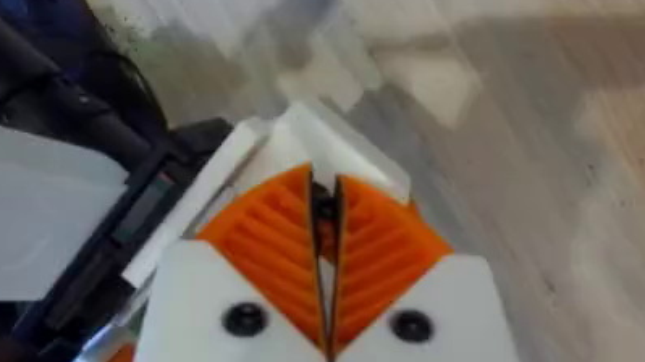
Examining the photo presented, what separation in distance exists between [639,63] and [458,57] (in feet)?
0.323

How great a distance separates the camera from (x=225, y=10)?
38.1cm

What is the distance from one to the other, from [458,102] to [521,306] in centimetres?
13.5

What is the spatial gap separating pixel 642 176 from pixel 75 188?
0.998ft

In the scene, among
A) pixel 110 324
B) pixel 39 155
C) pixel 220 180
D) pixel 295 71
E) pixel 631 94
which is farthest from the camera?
pixel 295 71

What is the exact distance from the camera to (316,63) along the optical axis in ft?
1.227

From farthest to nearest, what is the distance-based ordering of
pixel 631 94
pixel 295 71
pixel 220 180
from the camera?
pixel 295 71 → pixel 631 94 → pixel 220 180

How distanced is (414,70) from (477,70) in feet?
0.122

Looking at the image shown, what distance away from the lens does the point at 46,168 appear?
0.176 m

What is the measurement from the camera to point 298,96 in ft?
1.253

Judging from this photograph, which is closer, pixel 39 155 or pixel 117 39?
pixel 39 155

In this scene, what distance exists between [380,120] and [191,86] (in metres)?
0.130

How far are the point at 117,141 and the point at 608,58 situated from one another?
0.268 meters

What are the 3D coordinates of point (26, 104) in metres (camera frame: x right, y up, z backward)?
(-0.109, 0.028, -0.216)

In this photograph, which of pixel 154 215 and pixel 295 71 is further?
pixel 295 71

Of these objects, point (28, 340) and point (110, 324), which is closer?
point (28, 340)

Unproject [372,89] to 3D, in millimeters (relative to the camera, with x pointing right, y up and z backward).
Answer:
(31, 57, -369)

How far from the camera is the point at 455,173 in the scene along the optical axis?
0.367 metres

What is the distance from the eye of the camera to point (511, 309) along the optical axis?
0.376 metres

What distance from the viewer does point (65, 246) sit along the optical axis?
0.645ft

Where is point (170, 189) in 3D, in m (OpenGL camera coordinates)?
(-0.052, -0.003, -0.201)

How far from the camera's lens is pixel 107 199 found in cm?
19.6

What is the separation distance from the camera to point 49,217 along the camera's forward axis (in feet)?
0.608
